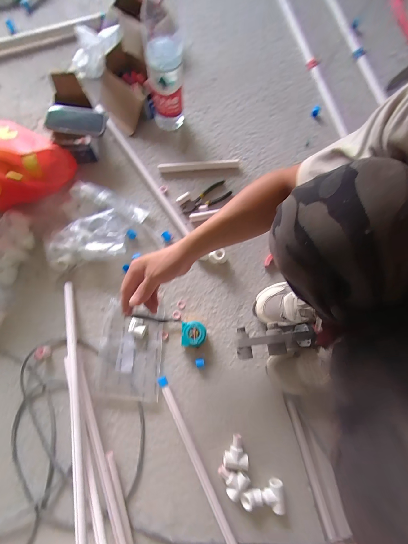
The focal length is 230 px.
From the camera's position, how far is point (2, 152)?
1.789 ft

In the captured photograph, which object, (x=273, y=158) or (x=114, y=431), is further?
(x=273, y=158)

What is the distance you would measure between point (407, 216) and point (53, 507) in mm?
802

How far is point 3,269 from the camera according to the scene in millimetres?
584

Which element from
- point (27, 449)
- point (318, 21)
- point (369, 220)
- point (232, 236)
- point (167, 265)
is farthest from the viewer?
point (318, 21)

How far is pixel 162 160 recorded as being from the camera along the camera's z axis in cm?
71.0

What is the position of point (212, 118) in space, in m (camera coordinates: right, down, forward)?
(0.026, -0.494, 0.770)

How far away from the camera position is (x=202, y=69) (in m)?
0.83

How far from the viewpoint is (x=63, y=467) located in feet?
1.58

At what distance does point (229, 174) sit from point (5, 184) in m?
0.60

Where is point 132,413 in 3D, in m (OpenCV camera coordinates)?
(-0.179, 0.354, 0.541)

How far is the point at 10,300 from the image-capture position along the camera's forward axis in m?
0.58

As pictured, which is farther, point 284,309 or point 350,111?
point 350,111

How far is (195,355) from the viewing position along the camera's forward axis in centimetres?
57.9

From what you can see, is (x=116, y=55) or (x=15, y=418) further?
(x=116, y=55)

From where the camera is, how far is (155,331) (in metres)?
0.59

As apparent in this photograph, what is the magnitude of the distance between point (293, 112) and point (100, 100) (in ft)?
2.01

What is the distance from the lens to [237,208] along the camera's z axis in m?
0.41

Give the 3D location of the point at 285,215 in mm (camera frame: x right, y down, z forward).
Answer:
(80, -55, 230)

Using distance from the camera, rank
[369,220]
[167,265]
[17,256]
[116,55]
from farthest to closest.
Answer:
[116,55]
[17,256]
[167,265]
[369,220]

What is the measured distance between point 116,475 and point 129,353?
262mm

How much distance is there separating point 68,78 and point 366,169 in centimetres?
82.0

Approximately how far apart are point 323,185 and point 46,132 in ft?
2.42
